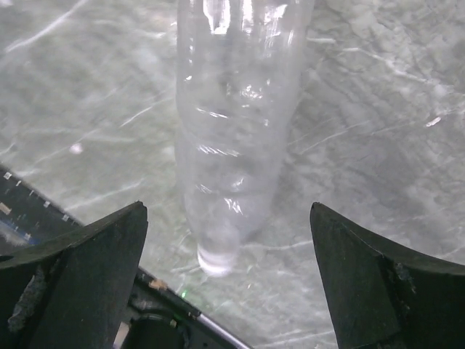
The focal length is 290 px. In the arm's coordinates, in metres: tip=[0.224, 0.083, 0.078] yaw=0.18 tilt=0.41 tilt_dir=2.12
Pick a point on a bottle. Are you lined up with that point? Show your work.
Bottle: at (241, 46)
Going straight down, the gripper lands at: (246, 152)
Offset right in the picture ≈ -0.004 m
Offset up in the picture ≈ 0.072 m
Picture right, in the arm's axes = (cos(yaw), sin(yaw)) = (cos(0.18), sin(0.18)) = (0.984, 0.179)
Picture up, in the arm's axes = (-sin(yaw), cos(yaw)) = (-0.179, 0.984)
Move = offset right × picture right + offset up × picture up = -0.004 × (0.984, 0.179) + 0.072 × (-0.179, 0.984) = (-0.017, 0.070) m
Target = tip + move = (0.224, 0.083) + (-0.017, 0.070) = (0.207, 0.153) m
Length of the move = √((-0.017)² + 0.070²) = 0.072 m
Lined up (within 0.02 m)? 0.072 ≥ 0.02, so no
